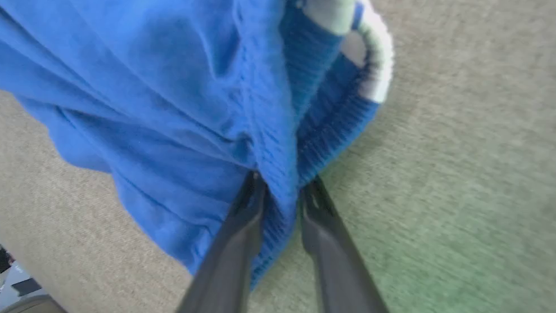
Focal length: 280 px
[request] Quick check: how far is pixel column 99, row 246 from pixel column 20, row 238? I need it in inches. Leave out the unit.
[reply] 2.4
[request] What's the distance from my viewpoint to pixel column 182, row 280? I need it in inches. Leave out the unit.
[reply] 5.0
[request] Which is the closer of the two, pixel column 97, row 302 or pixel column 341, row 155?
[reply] pixel column 341, row 155
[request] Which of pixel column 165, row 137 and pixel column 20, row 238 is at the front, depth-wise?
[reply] pixel column 165, row 137
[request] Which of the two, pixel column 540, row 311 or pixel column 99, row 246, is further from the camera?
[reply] pixel column 99, row 246
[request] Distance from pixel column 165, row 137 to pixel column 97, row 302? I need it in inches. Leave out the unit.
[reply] 3.8
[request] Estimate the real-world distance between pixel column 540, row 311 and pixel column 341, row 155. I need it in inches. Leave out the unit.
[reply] 3.1
